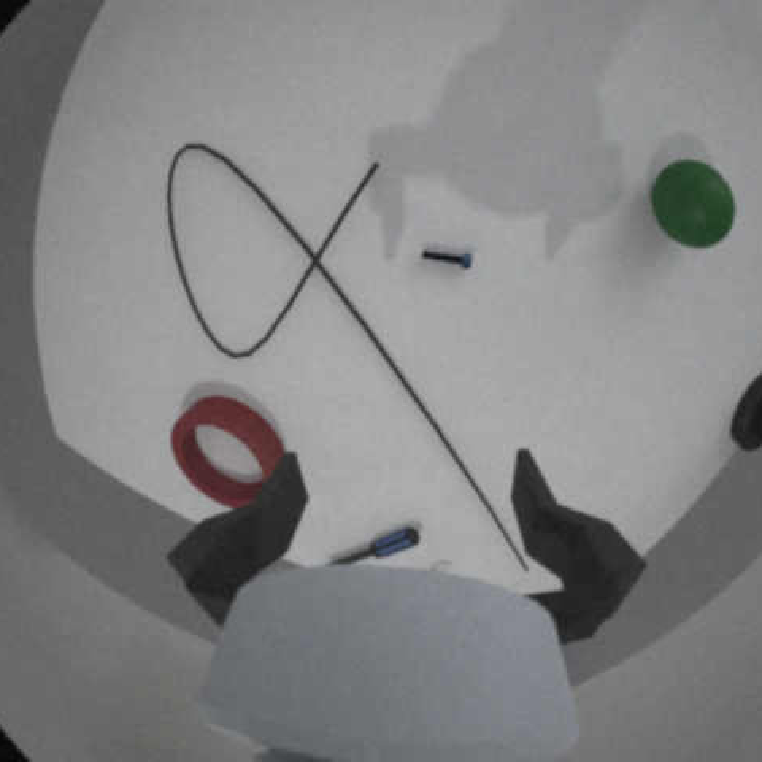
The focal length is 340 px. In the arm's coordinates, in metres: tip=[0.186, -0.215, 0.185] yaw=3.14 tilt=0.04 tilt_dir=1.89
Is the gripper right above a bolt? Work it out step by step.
Bolt: pixel (450, 257)
Where the gripper would land: (413, 356)
Gap right in the picture ≈ 0.023 m
Gap up in the picture ≈ 0.062 m
Picture right, in the arm's axes = (cos(yaw), sin(yaw)) = (cos(3.14), sin(3.14)) = (-1.000, 0.002)
Picture up, in the arm's axes = (-sin(yaw), cos(yaw)) = (-0.002, -1.000)
Move = gap right × picture right + gap up × picture up = 0.023 × (-1.000, 0.002) + 0.062 × (-0.002, -1.000) = (-0.023, -0.062) m
New position = tip + move = (0.186, -0.215) + (-0.023, -0.062) = (0.163, -0.277) m
Distance to move = √((-0.023)² + (-0.062)²) = 0.066 m
Lined up (within 0.02 m)? 0.066 ≥ 0.02, so no
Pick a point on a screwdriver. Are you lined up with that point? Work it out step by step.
Screwdriver: pixel (384, 546)
Where the gripper would land: (413, 356)
Gap right in the picture ≈ -0.035 m
Gap up in the picture ≈ -0.174 m
Picture right, in the arm's axes = (cos(yaw), sin(yaw)) = (cos(3.14), sin(3.14)) = (-1.000, 0.002)
Picture up, in the arm's axes = (-sin(yaw), cos(yaw)) = (-0.002, -1.000)
Move = gap right × picture right + gap up × picture up = -0.035 × (-1.000, 0.002) + (-0.174) × (-0.002, -1.000) = (0.035, 0.174) m
New position = tip + move = (0.186, -0.215) + (0.035, 0.174) = (0.221, -0.041) m
Distance to move = √(0.035² + 0.174²) = 0.177 m
Lined up (within 0.02 m)? 0.177 ≥ 0.02, so no
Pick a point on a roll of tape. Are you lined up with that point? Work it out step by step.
Roll of tape: pixel (237, 424)
Where the gripper would land: (413, 356)
Gap right in the picture ≈ -0.126 m
Gap up in the picture ≈ -0.035 m
Picture right, in the arm's axes = (cos(yaw), sin(yaw)) = (cos(3.14), sin(3.14)) = (-1.000, 0.002)
Picture up, in the arm's axes = (-sin(yaw), cos(yaw)) = (-0.002, -1.000)
Move = gap right × picture right + gap up × picture up = -0.126 × (-1.000, 0.002) + (-0.035) × (-0.002, -1.000) = (0.126, 0.035) m
New position = tip + move = (0.186, -0.215) + (0.126, 0.035) = (0.312, -0.180) m
Distance to move = √(0.126² + 0.035²) = 0.131 m
Lined up (within 0.02 m)? 0.131 ≥ 0.02, so no
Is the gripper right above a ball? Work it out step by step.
Ball: pixel (692, 203)
Where the gripper would land: (413, 356)
Gap right in the picture ≈ 0.155 m
Gap up in the picture ≈ 0.106 m
Picture right, in the arm's axes = (cos(yaw), sin(yaw)) = (cos(3.14), sin(3.14)) = (-1.000, 0.002)
Picture up, in the arm's axes = (-sin(yaw), cos(yaw)) = (-0.002, -1.000)
Move = gap right × picture right + gap up × picture up = 0.155 × (-1.000, 0.002) + 0.106 × (-0.002, -1.000) = (-0.155, -0.106) m
New position = tip + move = (0.186, -0.215) + (-0.155, -0.106) = (0.031, -0.321) m
Distance to move = √((-0.155)² + (-0.106)²) = 0.188 m
Lined up (within 0.02 m)? 0.188 ≥ 0.02, so no
